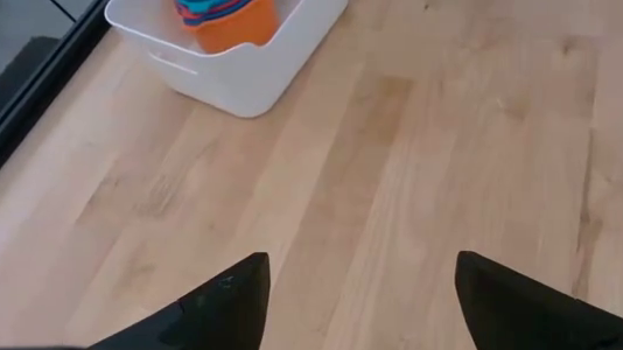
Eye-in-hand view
Prompt: what move, relative to the hand itself, reaches the bin at pixel (240, 76)
(in centimetres) No need to be exact.
Response: Left: 8 cm, up: 5 cm, forward: 21 cm.

